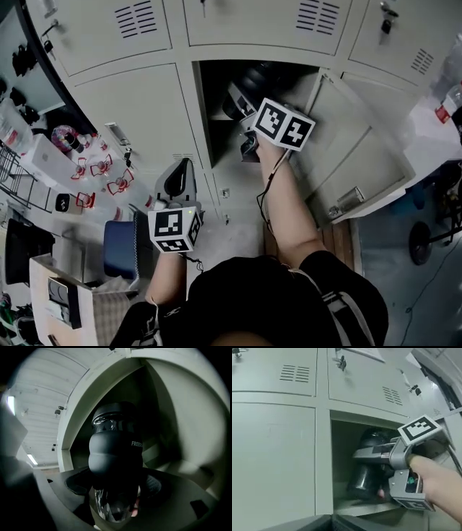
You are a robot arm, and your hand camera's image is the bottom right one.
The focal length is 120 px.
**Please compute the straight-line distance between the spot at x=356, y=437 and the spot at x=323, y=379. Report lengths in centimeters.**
19.3cm

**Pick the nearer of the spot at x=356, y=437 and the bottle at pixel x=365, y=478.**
the bottle at pixel x=365, y=478

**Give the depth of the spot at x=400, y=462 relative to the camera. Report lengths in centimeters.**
19.8cm

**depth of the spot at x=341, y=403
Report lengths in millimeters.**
285mm

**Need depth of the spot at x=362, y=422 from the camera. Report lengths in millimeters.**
318mm

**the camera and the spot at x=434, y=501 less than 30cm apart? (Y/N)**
Y

